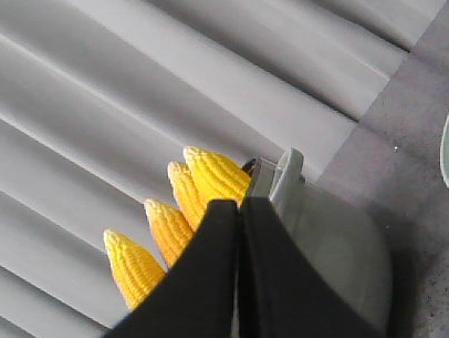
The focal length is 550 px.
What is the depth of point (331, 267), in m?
0.355
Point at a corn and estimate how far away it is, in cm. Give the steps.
Position in the image: (137, 273)
Endpoints: (112, 273), (150, 254)
Size in pixels = √((150 - 112)² + (273 - 254)²) = 42 px
Real size ≈ 3.8 cm
Depth = focal length · real size / size in pixels = 550 · 3.8 / 42 = 49.8 cm
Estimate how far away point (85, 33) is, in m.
0.836
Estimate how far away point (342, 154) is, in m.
0.786
